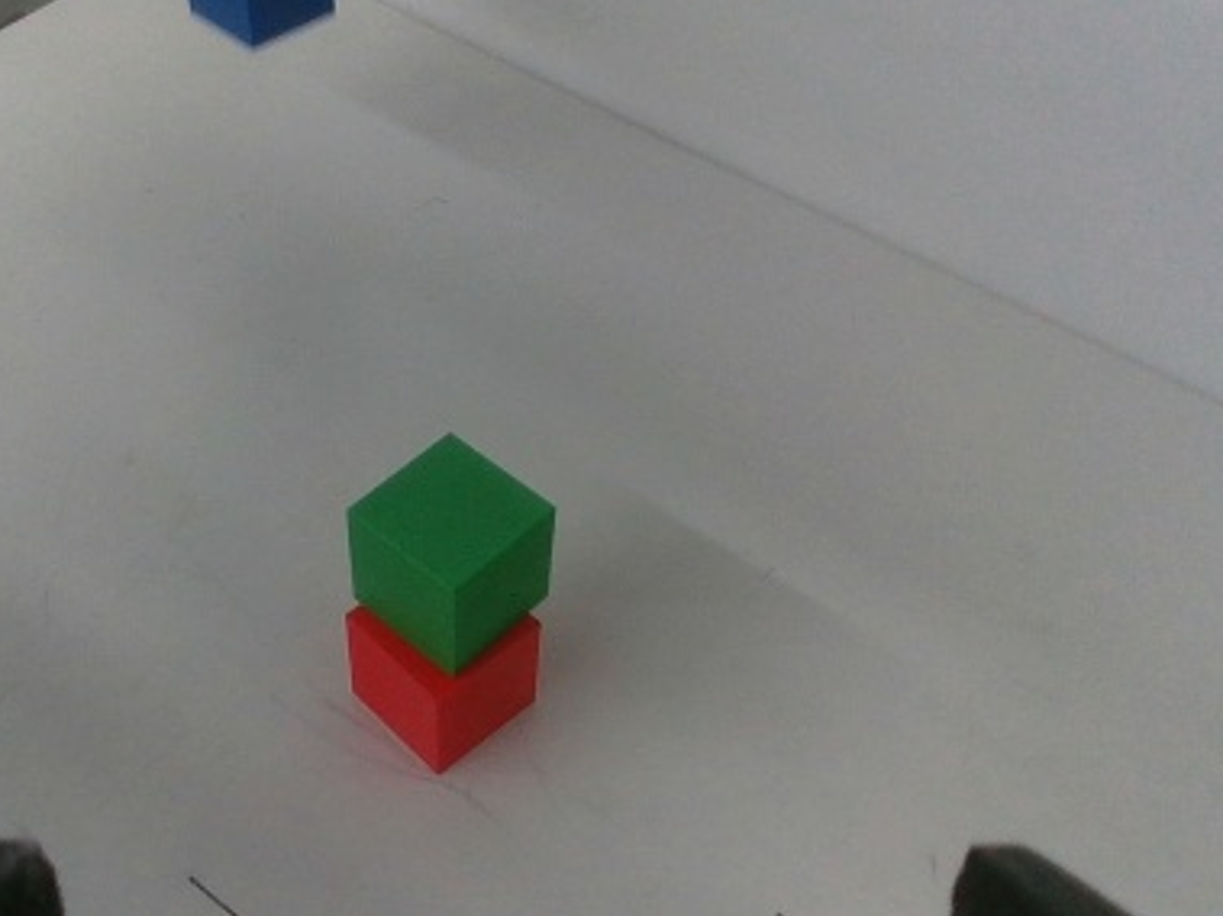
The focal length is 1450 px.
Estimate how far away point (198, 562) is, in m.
0.593
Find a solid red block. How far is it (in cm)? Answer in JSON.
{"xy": [440, 711], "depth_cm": 50.6}
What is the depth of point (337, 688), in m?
0.556
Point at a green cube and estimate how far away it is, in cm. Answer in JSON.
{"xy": [446, 524], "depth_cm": 47.2}
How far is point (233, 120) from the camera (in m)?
0.784
